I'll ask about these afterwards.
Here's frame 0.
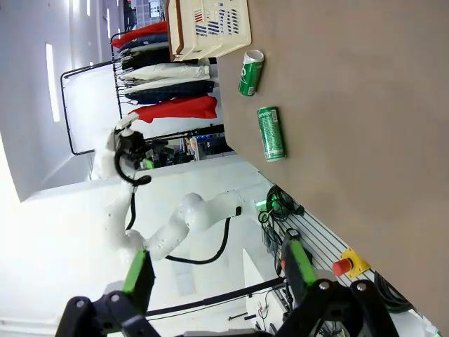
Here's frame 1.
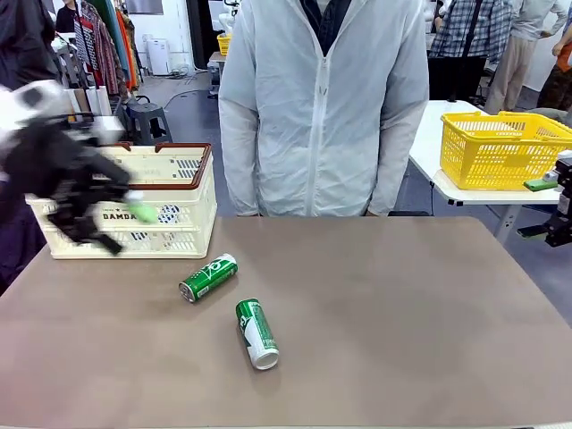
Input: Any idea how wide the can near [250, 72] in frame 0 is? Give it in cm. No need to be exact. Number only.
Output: 5
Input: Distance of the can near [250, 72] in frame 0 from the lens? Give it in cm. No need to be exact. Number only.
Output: 63
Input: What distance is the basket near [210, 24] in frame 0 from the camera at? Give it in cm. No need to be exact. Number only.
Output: 62
